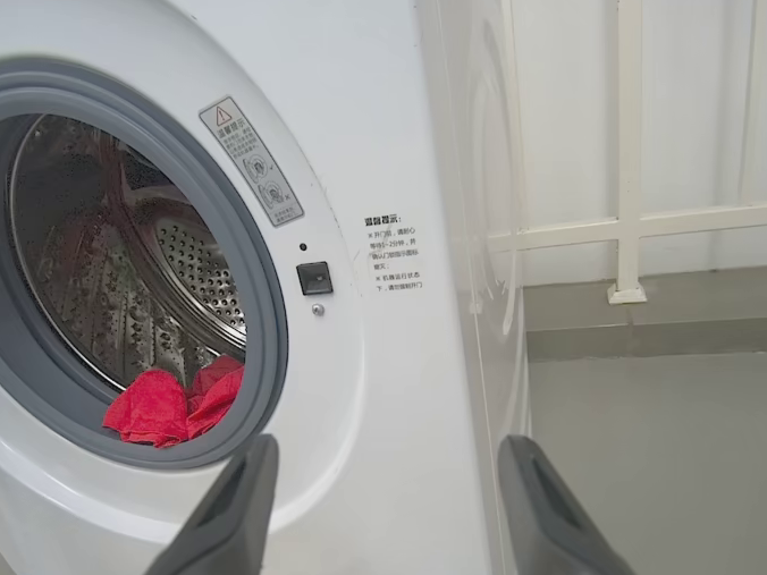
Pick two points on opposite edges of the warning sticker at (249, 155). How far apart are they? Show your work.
True span ~ 8.1 cm
Edge pixels: (215, 105), (292, 219)
Span in the image = sqrt((292 - 215)**2 + (219 - 105)**2) = 138 px
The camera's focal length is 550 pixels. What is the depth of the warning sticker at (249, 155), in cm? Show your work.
Depth = focal length * true span / span in the image = 550 * 8.1 / 138 = 32.3 cm
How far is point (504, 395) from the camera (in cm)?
50.9
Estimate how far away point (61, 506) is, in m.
0.549
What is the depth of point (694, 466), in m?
0.762
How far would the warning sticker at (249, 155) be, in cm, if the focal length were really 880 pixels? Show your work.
Depth = focal length * true span / span in the image = 880 * 8.1 / 138 = 51.7 cm
